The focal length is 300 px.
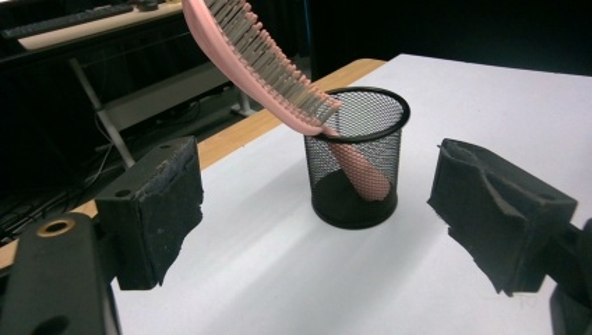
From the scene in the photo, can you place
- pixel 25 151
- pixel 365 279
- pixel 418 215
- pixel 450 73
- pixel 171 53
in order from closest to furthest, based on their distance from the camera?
pixel 365 279 → pixel 418 215 → pixel 450 73 → pixel 25 151 → pixel 171 53

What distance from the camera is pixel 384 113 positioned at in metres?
0.264

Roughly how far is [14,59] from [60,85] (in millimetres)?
591

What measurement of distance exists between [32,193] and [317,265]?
6.461 feet

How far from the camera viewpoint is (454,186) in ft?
0.292

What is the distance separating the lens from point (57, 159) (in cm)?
128.2

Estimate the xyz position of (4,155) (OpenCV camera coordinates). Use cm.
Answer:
(-119.8, -5.0, 123.9)

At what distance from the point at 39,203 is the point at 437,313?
76.06 inches

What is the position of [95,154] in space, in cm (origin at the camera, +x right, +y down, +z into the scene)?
(-118.6, -8.1, 178.2)

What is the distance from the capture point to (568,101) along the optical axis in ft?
1.296

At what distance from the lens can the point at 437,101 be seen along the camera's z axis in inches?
17.46

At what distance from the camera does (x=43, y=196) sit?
1.577 metres

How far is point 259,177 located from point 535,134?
0.325 metres

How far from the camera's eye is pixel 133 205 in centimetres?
6.8

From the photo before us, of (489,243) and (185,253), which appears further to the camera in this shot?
(185,253)

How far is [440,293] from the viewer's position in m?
0.216

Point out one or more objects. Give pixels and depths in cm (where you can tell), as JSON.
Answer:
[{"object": "cup", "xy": [356, 168], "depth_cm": 23.4}, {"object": "brush", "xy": [259, 59]}]

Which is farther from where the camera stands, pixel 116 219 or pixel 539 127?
pixel 539 127
